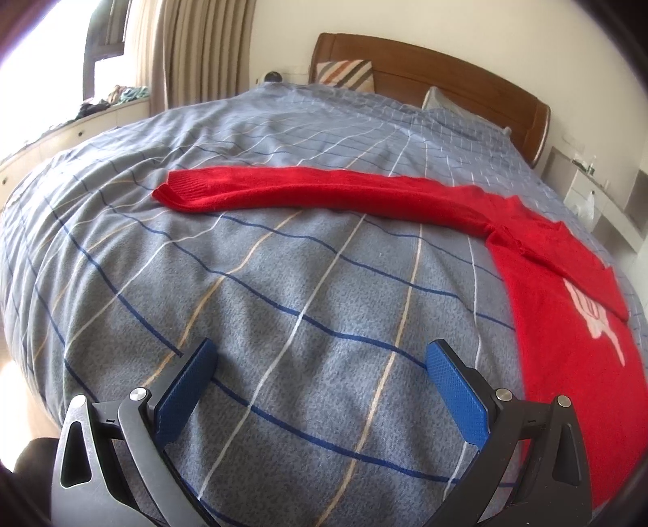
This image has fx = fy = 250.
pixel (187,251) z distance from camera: 14 cm
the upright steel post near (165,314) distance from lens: not in this picture
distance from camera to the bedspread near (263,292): 13 cm
